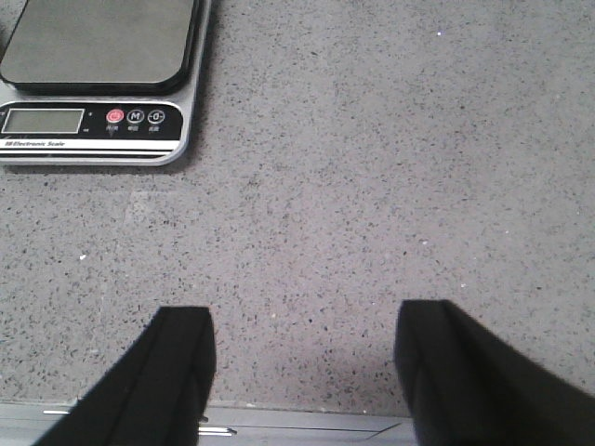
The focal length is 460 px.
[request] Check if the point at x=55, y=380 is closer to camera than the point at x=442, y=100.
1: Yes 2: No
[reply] 1
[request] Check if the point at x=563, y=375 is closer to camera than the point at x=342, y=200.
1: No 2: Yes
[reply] 2
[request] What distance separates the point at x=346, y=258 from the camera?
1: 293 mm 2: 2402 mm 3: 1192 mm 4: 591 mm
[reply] 1
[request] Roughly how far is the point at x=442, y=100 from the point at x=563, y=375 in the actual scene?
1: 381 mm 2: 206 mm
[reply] 2
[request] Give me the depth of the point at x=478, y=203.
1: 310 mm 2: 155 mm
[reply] 1
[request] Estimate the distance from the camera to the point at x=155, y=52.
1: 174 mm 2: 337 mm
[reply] 2
